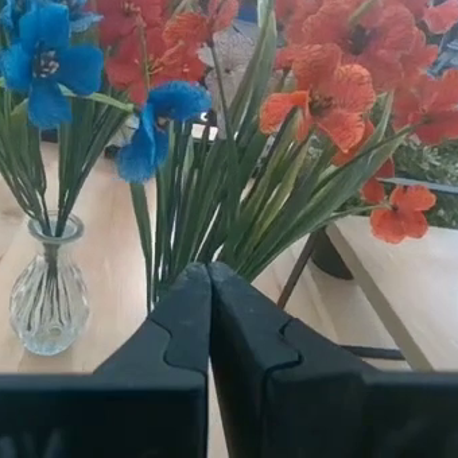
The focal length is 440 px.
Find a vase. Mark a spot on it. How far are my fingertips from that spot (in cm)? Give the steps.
Where the fingertips would meet: at (210, 288), depth: about 10.9 cm
Vase: at (50, 310), depth: about 32.2 cm
Ahead = object depth - fingertip depth = 32.2 - 10.9 = 21.3 cm
Right of the fingertips: about -9.7 cm
Down from the fingertips: about 5.3 cm
Total distance = sqrt(ahead^2 + right^2 + down^2) = sqrt(21.3^2 + (-9.7)^2 + 5.3^2) = 24.0 cm
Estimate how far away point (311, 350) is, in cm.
6.4
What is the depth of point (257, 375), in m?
0.065
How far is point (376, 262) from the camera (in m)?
0.274
